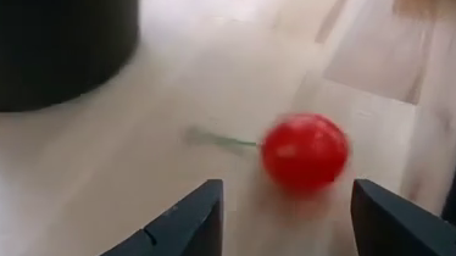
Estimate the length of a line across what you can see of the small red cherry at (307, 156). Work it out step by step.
Real span ≈ 2.3 cm
Endpoints: (272, 128), (334, 179)
Span in pixels = √((334 − 272)² + (179 − 128)²) = 80 px
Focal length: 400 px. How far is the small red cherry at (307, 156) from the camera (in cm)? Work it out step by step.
Distance = focal length × real span ÷ span in pixels = 400 × 2.3 ÷ 80 = 11.5 cm
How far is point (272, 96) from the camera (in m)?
0.15
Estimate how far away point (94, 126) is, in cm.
13.6
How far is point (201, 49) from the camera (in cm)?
16.6
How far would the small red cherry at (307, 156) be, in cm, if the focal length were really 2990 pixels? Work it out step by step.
Distance = focal length × real span ÷ span in pixels = 2990 × 2.3 ÷ 80 = 86.0 cm
